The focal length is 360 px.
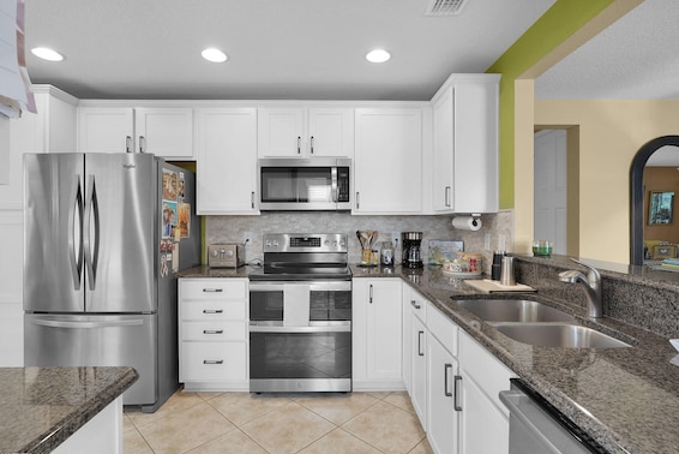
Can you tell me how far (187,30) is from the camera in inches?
81.4

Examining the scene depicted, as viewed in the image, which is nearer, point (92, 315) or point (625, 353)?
point (625, 353)

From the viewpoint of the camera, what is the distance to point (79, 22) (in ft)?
6.51

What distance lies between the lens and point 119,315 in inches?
94.6

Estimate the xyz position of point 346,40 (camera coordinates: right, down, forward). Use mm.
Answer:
(39, -1133, 2178)

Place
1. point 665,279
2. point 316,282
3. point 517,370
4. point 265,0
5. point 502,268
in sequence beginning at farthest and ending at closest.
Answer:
point 316,282
point 502,268
point 265,0
point 665,279
point 517,370

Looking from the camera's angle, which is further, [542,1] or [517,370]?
[542,1]

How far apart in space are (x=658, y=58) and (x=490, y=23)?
145 cm

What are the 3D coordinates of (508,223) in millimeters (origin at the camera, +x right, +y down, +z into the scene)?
(1116, -20, 2391)

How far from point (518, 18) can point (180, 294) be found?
9.24 ft

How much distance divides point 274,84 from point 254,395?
2.39 m

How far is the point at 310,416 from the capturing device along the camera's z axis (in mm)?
2370

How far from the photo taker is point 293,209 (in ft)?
9.59

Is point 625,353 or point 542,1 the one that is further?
point 542,1

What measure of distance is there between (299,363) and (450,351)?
1.36m

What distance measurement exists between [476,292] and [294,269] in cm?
155

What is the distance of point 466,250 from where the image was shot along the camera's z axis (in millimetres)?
3084

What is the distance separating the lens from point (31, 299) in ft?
7.85

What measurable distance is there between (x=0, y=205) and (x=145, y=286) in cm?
130

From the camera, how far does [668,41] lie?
228 centimetres

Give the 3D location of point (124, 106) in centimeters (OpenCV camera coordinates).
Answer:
(-177, -99, 293)

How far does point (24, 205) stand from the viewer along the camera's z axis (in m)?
2.37

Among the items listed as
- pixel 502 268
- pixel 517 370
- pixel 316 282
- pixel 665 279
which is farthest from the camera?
pixel 316 282
